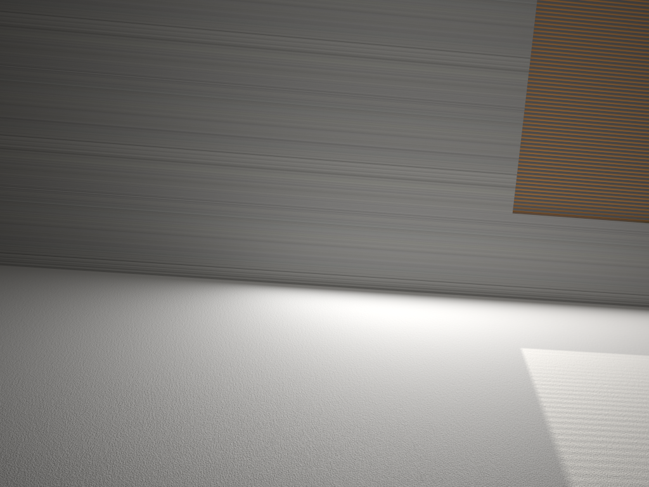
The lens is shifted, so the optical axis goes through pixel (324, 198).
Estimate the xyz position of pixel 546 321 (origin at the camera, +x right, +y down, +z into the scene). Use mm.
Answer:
(1513, 841, 3826)

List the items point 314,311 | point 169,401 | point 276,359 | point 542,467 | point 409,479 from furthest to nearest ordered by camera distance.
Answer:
point 314,311
point 276,359
point 169,401
point 542,467
point 409,479

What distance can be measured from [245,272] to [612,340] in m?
2.54

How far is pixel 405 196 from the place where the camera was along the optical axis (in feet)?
13.9

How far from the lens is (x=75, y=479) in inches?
69.4

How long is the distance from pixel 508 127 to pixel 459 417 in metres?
2.50

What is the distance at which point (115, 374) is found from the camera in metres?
2.52

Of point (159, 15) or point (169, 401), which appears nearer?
point (169, 401)

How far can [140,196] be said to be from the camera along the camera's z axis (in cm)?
415

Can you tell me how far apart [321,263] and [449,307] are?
3.28 feet

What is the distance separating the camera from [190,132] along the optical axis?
4.11 m

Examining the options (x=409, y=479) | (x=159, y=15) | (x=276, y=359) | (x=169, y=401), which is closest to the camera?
(x=409, y=479)

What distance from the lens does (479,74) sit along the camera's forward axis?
4164 mm

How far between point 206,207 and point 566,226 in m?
2.76

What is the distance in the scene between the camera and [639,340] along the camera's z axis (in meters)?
3.58

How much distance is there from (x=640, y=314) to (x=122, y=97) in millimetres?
4164

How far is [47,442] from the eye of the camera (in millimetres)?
1953

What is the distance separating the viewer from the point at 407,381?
2.69 metres

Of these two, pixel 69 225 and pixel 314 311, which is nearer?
pixel 314 311

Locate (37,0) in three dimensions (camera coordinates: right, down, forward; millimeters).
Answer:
(-2032, -1402, 3962)

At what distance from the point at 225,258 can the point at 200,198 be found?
0.49m

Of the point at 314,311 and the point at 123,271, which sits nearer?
the point at 314,311

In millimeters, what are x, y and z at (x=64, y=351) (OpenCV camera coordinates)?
(-1260, 742, 2720)
